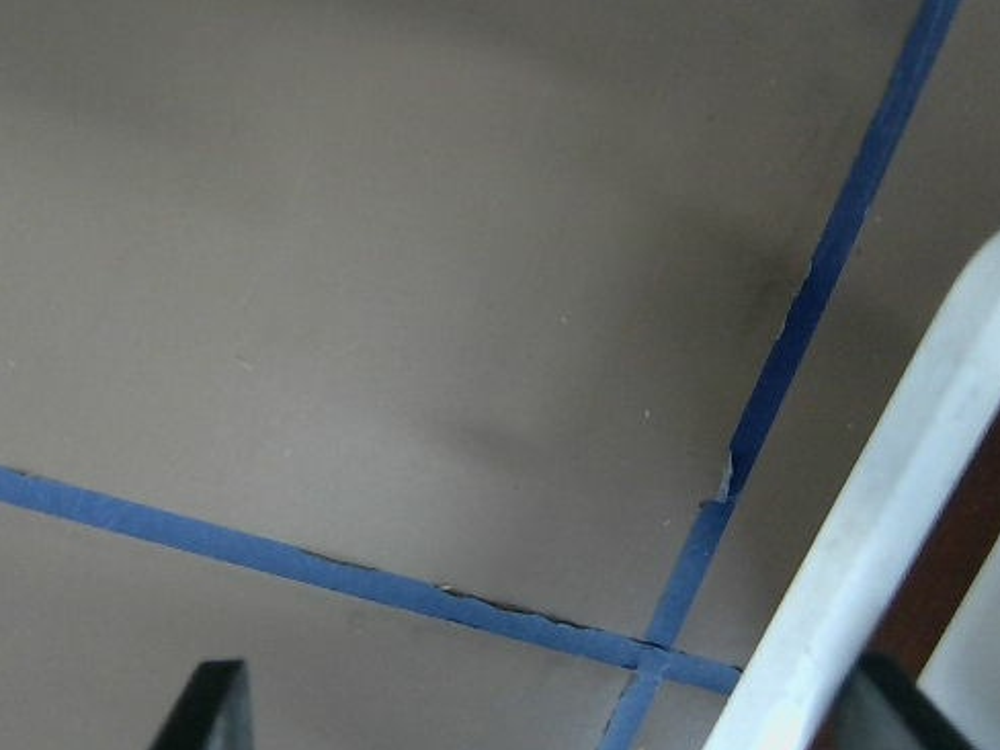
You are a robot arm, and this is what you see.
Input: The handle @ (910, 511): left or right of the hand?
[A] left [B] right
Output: [B]
